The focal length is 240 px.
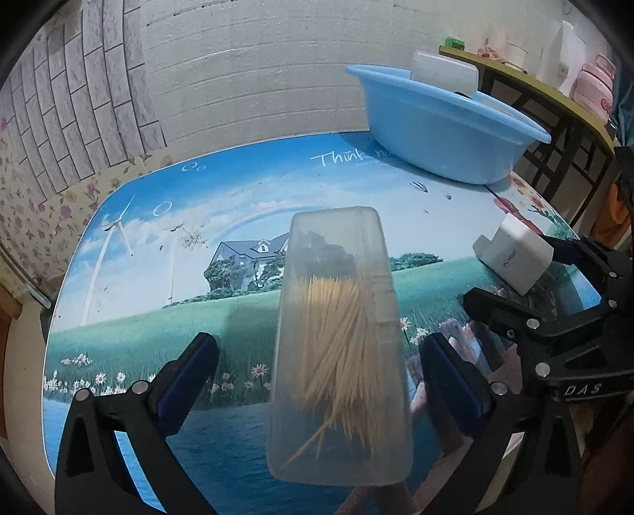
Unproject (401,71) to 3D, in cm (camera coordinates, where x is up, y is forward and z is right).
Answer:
(29.2, 26.5, 12.5)

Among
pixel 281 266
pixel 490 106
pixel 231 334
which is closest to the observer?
pixel 231 334

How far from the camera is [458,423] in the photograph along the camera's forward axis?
6.0 centimetres

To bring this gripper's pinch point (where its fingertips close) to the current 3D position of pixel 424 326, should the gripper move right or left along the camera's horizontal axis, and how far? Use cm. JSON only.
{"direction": "right", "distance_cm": 5.6}

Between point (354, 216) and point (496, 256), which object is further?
point (496, 256)

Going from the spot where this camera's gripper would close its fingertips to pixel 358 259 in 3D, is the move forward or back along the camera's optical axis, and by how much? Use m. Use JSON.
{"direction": "back", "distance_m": 0.056}

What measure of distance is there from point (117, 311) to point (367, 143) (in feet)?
0.982

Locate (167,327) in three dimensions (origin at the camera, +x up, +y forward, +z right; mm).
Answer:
(-35, 116, -86)

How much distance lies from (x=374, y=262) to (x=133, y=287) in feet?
0.521

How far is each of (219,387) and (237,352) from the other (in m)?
0.020

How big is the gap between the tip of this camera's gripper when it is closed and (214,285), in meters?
0.066

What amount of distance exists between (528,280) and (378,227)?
0.412 ft

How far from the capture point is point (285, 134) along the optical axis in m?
0.654

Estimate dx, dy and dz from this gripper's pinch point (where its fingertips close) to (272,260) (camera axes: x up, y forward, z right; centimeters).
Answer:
(3.8, 1.7, -2.8)

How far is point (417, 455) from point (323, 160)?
24.9 centimetres

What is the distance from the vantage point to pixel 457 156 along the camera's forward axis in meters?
0.179

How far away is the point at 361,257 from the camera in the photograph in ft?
0.244

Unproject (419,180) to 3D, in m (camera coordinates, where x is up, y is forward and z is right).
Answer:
(0.083, 0.212, 0.098)

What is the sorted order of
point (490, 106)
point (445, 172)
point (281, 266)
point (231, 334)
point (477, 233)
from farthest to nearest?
point (490, 106)
point (445, 172)
point (477, 233)
point (281, 266)
point (231, 334)

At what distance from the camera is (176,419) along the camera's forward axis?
0.062 metres

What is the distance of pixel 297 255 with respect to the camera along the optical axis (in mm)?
77

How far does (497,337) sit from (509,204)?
17.6cm

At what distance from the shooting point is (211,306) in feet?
0.415

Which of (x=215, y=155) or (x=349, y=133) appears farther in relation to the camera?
(x=349, y=133)

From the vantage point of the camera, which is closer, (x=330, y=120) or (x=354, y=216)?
(x=354, y=216)

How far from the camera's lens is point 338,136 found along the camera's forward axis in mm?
276

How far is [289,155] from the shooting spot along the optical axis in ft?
0.786
